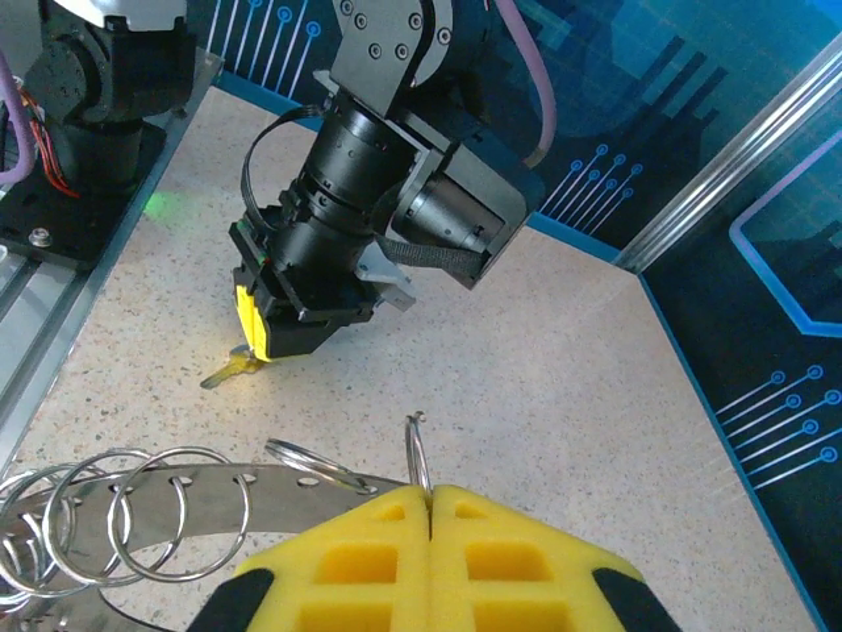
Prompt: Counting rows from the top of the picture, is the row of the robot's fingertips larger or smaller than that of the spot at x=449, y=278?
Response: larger

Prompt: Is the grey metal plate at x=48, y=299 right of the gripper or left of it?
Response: left

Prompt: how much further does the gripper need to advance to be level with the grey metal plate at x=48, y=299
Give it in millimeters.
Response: 243 millimeters

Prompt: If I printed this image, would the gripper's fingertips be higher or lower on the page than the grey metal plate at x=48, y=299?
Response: lower

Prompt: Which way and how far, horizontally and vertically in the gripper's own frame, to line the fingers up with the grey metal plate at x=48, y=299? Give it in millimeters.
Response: left 253 millimeters / down 66 millimeters

